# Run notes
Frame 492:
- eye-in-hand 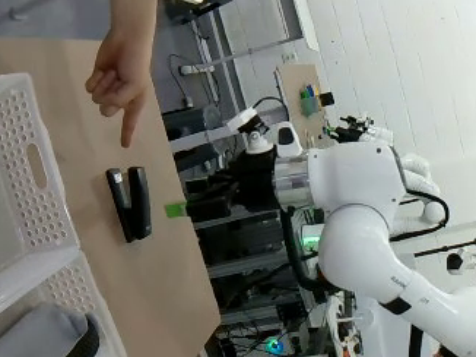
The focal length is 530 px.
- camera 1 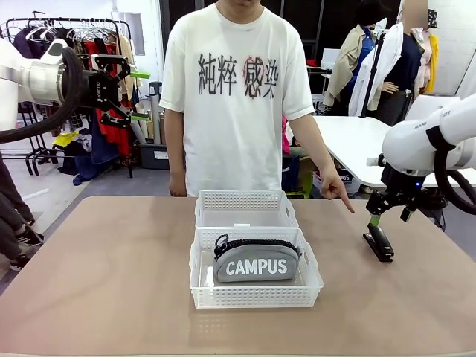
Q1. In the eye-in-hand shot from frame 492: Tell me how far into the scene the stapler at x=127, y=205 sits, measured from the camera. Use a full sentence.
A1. Seen from the camera, the stapler at x=127, y=205 lies at a depth of 84 centimetres.

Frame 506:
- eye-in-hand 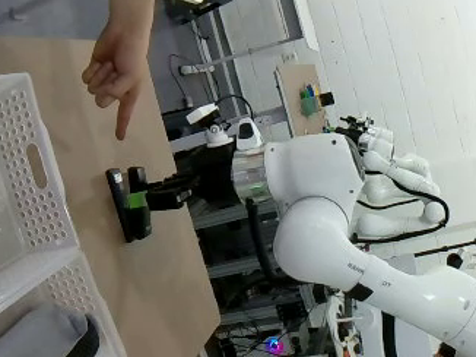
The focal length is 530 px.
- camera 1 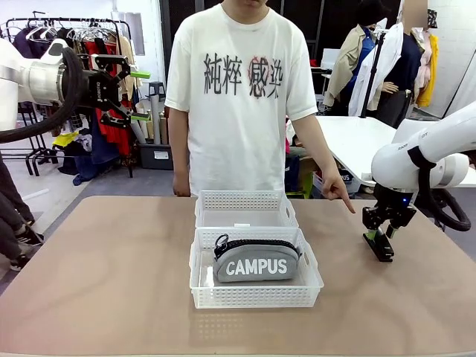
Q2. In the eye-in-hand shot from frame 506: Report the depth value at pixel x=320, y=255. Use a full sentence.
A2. Pixel x=320, y=255 lies at roughly 68 centimetres from the camera.

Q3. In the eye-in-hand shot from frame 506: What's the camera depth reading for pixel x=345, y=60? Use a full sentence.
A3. Measured from the camera, pixel x=345, y=60 is 400 centimetres away.

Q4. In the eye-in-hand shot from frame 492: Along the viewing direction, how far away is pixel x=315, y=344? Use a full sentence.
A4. The distance between the camera and pixel x=315, y=344 comes out to 294 centimetres.

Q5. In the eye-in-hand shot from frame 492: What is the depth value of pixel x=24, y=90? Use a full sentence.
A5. The distance between the lens and pixel x=24, y=90 is 57 centimetres.

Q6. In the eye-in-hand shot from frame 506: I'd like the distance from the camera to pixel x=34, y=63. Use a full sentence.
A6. From the lens, pixel x=34, y=63 is about 70 centimetres away.

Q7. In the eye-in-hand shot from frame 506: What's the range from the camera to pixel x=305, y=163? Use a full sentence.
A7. The camera sees pixel x=305, y=163 at a depth of 72 centimetres.

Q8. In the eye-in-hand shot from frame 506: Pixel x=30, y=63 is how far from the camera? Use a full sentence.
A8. Pixel x=30, y=63 sits 69 centimetres from the camera.

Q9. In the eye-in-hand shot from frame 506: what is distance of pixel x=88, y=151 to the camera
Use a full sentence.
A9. Looking through the camera, pixel x=88, y=151 is about 79 centimetres away.

